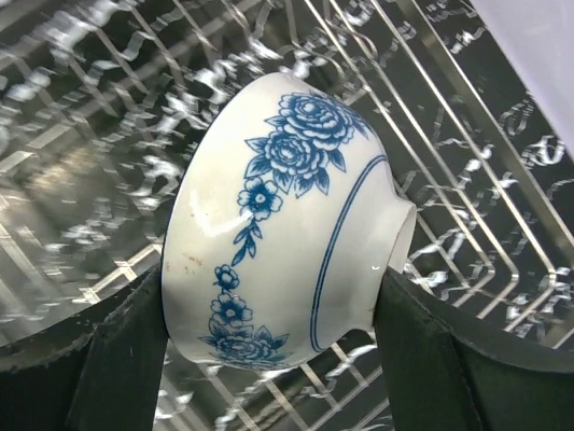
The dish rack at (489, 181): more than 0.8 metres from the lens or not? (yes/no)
no
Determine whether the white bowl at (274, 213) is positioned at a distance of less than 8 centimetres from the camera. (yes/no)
no
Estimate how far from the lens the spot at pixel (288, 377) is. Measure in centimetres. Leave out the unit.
35.7
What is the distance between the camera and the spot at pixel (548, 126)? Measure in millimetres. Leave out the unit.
408
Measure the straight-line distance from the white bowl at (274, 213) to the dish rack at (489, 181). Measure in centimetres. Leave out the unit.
34.0
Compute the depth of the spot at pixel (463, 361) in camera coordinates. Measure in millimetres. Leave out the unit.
77
